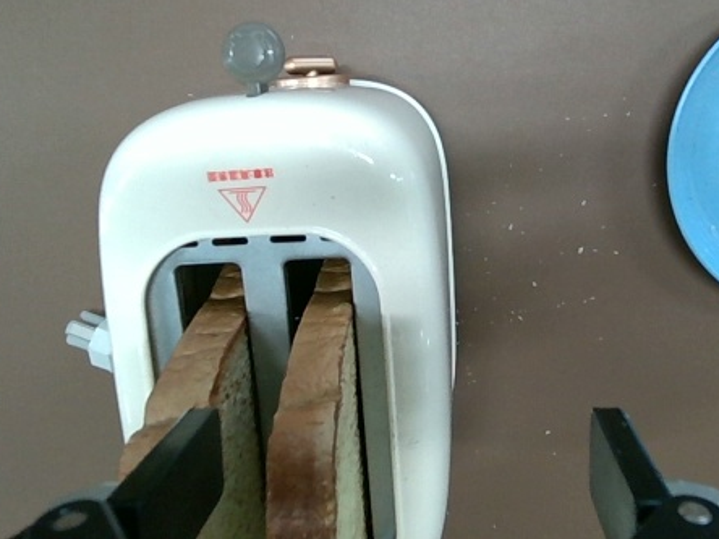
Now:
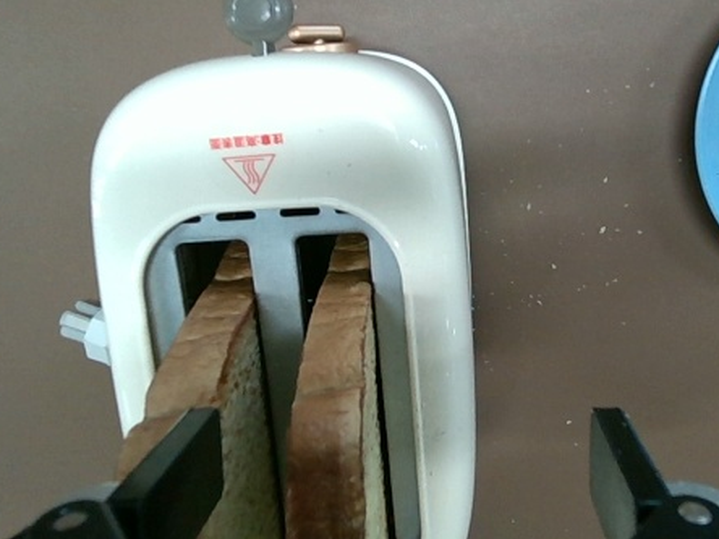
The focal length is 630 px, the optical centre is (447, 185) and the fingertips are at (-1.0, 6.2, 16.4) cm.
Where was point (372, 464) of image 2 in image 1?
[349, 470]
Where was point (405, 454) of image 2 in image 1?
[382, 460]
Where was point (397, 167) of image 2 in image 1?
[377, 199]
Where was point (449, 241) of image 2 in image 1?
[425, 265]
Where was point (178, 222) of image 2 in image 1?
[178, 246]
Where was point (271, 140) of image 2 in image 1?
[262, 174]
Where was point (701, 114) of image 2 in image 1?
[674, 141]
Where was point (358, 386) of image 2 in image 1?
[334, 399]
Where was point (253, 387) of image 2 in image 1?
[243, 398]
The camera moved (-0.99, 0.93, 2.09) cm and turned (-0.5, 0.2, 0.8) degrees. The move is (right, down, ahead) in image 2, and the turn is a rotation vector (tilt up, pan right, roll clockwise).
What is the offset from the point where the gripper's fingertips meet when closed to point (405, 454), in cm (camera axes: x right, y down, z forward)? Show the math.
Match in image 1: (382, 460)
Lens distortion: small
Without the rotation = (382, 460) rotated by (0.5, -0.2, -0.8) degrees = (384, 454)
Disparity in x = 384 - 405 = -21 px
Pixels from centre = 384 - 447 = -63 px
Depth = (focal length · move right - pixels from centre · move ahead) / disparity = (630 · (-0.99) - (-63) · 2.09) / (-21) = (-623.7 - (-131.67)) / (-21) = -492.03 / (-21) = 23.4 cm
Right of the camera = (x - centre x) · depth / focal length = (405 - 447) · 23.4 / 630 = -1.6 cm
Down from the camera = (y - centre y) · depth / focal length = (454 - 185) · 23.4 / 630 = 10.0 cm
From the fingertips = (right, down, depth) - fingertips = (-1.6, 10.0, 23.4) - (-1.0, 6.2, 16.4) = (-0.6, 3.8, 7.0) cm
Would closing now pinch that exact spot? no
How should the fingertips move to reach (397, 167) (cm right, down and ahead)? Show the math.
Match in image 1: (377, 199)
Lens distortion: small
Without the rotation = (377, 199) rotated by (0.5, -0.2, -0.8) degrees = (375, 194)
Disparity in y = 194 - 167 = 27 px
Pixels from centre = 194 - 185 = 9 px
Depth = (focal length · move down - pixels from centre · move ahead) / disparity = (630 · 0.93 - 9 · 2.09) / 27 = (585.9 - 18.81) / 27 = 567.09 / 27 = 21.0 cm
Right of the camera = (x - centre x) · depth / focal length = (397 - 447) · 21.0 / 630 = -1.7 cm
Down from the camera = (y - centre y) · depth / focal length = (167 - 185) · 21.0 / 630 = -0.6 cm
From the fingertips = (right, down, depth) - fingertips = (-1.7, -0.6, 21.0) - (-1.0, 6.2, 16.4) = (-0.7, -6.8, 4.6) cm
Would closing now pinch that exact spot? no
